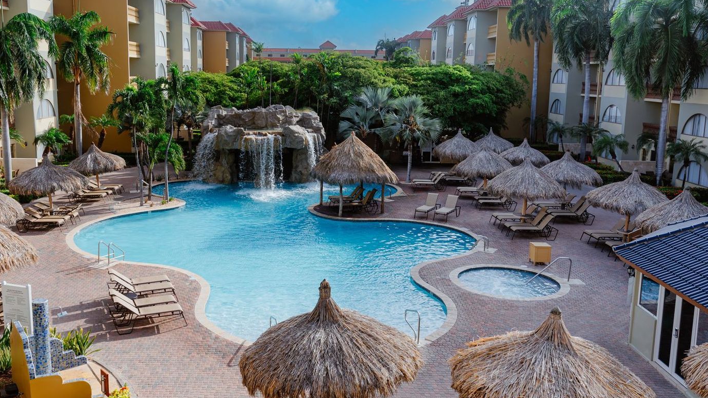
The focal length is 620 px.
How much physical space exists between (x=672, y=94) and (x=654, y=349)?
25930 millimetres

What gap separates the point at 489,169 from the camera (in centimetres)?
2923

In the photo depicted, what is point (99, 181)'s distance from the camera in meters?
30.7

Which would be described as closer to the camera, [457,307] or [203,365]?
[203,365]

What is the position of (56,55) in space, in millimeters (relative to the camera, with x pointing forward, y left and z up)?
(31518, 15425, 7453)

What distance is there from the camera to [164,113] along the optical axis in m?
29.0

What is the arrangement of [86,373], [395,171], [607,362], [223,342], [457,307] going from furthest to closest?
[395,171], [457,307], [223,342], [86,373], [607,362]

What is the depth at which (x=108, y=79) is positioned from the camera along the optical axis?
3596 cm

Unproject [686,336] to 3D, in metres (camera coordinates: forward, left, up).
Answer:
(12.14, -6.38, -2.64)

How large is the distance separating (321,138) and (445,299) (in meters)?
21.0

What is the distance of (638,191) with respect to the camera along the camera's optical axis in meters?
22.2

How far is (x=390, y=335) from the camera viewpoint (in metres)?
9.91

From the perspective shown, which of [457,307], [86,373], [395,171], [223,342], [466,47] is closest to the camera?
[86,373]

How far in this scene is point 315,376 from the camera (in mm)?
9052

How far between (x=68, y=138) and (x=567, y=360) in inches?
1380

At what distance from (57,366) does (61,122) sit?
31163 mm

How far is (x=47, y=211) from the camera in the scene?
80.0ft

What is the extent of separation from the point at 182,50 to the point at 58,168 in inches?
1234

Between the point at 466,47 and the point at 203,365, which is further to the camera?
the point at 466,47

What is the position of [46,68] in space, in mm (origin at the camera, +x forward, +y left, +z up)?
(28987, 14660, 6219)

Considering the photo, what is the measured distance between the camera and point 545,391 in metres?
8.46

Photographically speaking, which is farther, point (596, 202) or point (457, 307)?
point (596, 202)

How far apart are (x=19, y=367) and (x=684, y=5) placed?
30743mm
